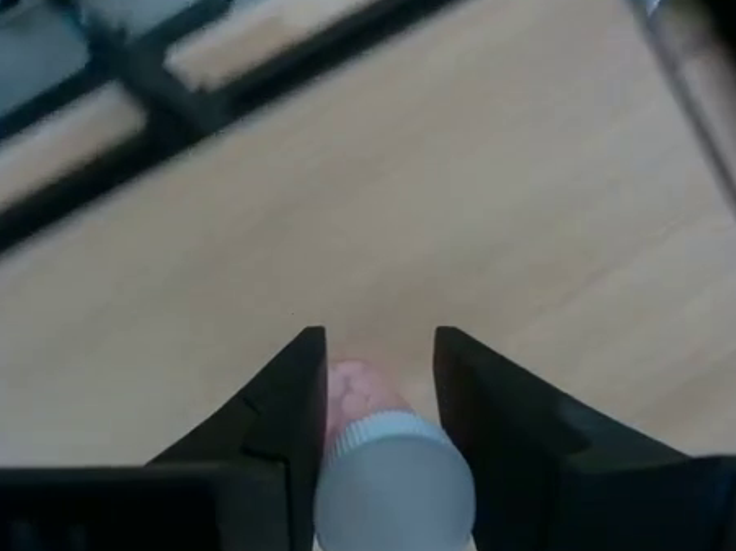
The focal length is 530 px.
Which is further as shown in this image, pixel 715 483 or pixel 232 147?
pixel 232 147

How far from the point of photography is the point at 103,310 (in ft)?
0.49

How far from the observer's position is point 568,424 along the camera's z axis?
0.221 ft

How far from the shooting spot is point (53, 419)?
0.15 meters

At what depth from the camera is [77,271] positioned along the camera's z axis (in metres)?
0.15

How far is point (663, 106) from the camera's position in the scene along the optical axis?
0.523 feet

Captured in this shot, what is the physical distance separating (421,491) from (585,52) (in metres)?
0.14

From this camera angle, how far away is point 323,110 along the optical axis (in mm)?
152

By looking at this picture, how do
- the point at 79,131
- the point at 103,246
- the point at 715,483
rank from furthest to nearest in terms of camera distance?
the point at 79,131 → the point at 103,246 → the point at 715,483

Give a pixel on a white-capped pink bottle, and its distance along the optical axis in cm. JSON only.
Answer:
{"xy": [371, 449], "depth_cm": 7.8}

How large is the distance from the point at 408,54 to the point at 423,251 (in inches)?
2.26

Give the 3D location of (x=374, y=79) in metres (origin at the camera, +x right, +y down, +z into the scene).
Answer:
(0.002, -0.057, 0.152)

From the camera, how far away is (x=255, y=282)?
153mm

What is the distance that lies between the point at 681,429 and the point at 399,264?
0.331 feet

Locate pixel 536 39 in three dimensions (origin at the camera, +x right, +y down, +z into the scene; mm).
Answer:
(49, -69, 155)

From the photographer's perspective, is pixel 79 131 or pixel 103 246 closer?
pixel 103 246

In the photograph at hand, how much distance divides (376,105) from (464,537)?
116 millimetres

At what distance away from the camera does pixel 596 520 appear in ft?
0.18
